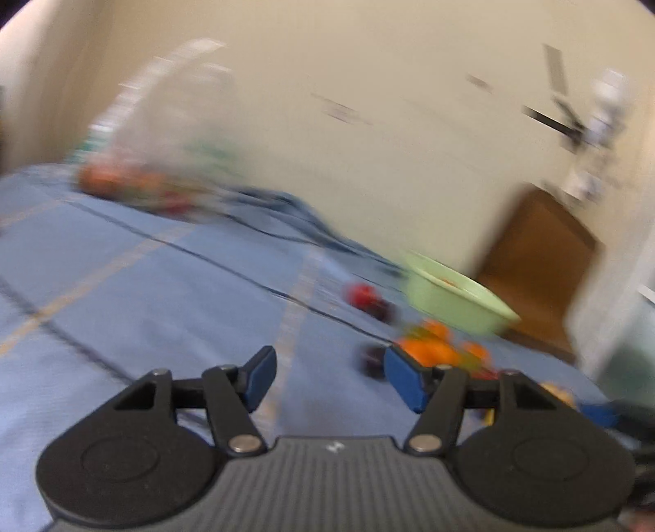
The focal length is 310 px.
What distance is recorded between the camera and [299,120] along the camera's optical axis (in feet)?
1.41

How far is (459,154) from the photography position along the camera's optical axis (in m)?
0.46

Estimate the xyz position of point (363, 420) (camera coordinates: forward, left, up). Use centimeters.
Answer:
(17.9, -1.8, -8.8)

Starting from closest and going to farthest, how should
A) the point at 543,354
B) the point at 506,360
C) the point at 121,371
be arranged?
the point at 121,371
the point at 506,360
the point at 543,354

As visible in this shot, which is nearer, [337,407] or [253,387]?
[253,387]

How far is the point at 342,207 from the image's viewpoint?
49.7cm

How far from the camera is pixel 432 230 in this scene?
518mm

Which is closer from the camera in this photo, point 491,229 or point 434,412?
point 434,412

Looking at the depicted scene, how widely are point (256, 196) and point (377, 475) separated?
47.0cm

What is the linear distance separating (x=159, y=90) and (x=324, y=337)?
1.135 ft

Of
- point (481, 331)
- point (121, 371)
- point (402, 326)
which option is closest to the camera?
point (121, 371)

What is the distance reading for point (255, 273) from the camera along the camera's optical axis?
0.29 metres

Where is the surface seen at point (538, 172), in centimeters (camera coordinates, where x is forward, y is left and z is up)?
(46.8, -39.5, 21.1)

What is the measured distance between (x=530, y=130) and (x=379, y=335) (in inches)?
19.25

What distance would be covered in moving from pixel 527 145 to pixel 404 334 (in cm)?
44.4

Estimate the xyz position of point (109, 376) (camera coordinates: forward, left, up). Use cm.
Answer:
(12.2, 11.9, -5.0)

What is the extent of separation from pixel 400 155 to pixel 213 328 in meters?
0.40

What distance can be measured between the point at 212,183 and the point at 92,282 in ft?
0.83

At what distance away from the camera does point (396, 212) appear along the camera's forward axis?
504mm

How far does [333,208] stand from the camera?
498mm

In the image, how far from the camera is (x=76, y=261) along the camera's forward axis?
0.576 ft

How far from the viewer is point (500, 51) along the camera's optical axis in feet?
1.22

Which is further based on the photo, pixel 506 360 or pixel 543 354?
pixel 543 354
